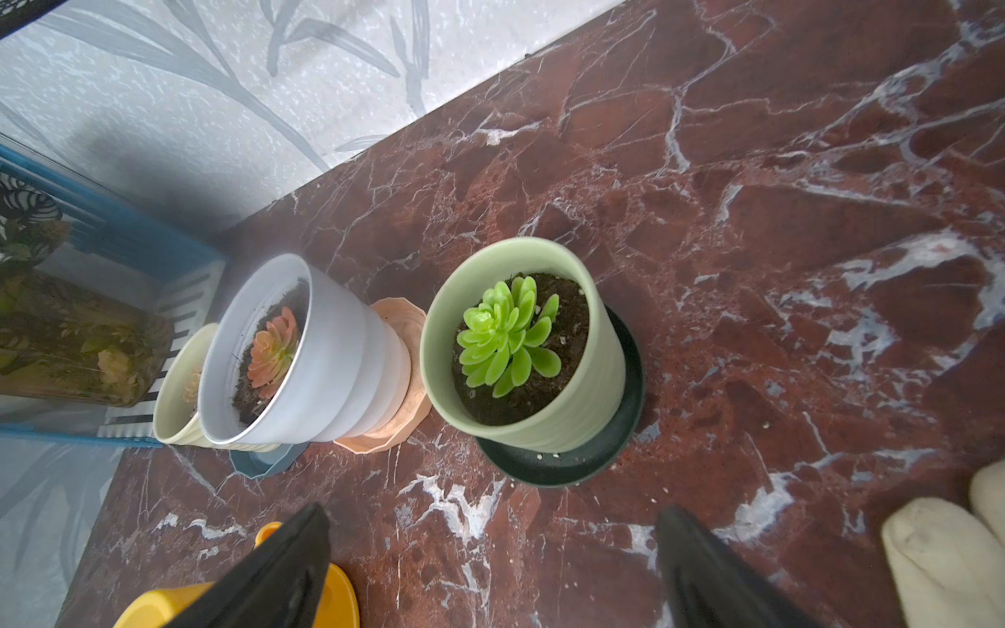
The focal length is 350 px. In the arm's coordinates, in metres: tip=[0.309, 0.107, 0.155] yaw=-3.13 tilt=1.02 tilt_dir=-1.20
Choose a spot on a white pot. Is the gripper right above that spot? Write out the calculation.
White pot: pixel (336, 354)
Going straight down, the gripper lands at: (614, 510)
Offset right in the picture ~ -0.146 m
Offset up in the picture ~ 0.085 m
Picture right, in the arm's axes = (cos(yaw), sin(yaw)) = (cos(-3.13), sin(-3.13)) = (-1.000, -0.012)
Picture up, in the arm's axes = (-sin(yaw), cos(yaw)) = (0.012, -1.000)
Move = offset right * picture right + offset up * picture up = -0.146 * (-1.000, -0.012) + 0.085 * (0.012, -1.000) = (0.147, -0.083) m
New position = tip + move = (0.309, 0.107) + (0.147, -0.083) = (0.456, 0.024) m
Distance to move = sqrt(0.147**2 + (-0.083)**2) = 0.169 m
Lined up (within 0.02 m)? 0.169 >= 0.02, so no
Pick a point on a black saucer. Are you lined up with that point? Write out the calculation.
Black saucer: pixel (626, 432)
Going straight down, the gripper lands at: (614, 510)
Offset right in the picture ~ 0.014 m
Offset up in the picture ~ 0.039 m
Picture right, in the arm's axes = (cos(yaw), sin(yaw)) = (cos(-3.13), sin(-3.13)) = (-1.000, -0.012)
Picture up, in the arm's axes = (-sin(yaw), cos(yaw)) = (0.012, -1.000)
Move = offset right * picture right + offset up * picture up = 0.014 * (-1.000, -0.012) + 0.039 * (0.012, -1.000) = (-0.014, -0.039) m
New position = tip + move = (0.309, 0.107) + (-0.014, -0.039) = (0.295, 0.068) m
Distance to move = sqrt((-0.014)**2 + (-0.039)**2) = 0.041 m
Lined up (within 0.02 m)? 0.041 >= 0.02, so no
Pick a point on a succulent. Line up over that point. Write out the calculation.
Succulent: pixel (505, 336)
Going straight down, the gripper lands at: (614, 510)
Offset right in the picture ~ -0.027 m
Offset up in the picture ~ 0.077 m
Picture right, in the arm's axes = (cos(yaw), sin(yaw)) = (cos(-3.13), sin(-3.13)) = (-1.000, -0.012)
Picture up, in the arm's axes = (-sin(yaw), cos(yaw)) = (0.012, -1.000)
Move = offset right * picture right + offset up * picture up = -0.027 * (-1.000, -0.012) + 0.077 * (0.012, -1.000) = (0.028, -0.077) m
New position = tip + move = (0.309, 0.107) + (0.028, -0.077) = (0.337, 0.030) m
Distance to move = sqrt(0.028**2 + (-0.077)**2) = 0.082 m
Lined up already (within 0.02 m)? 0.082 >= 0.02, so no
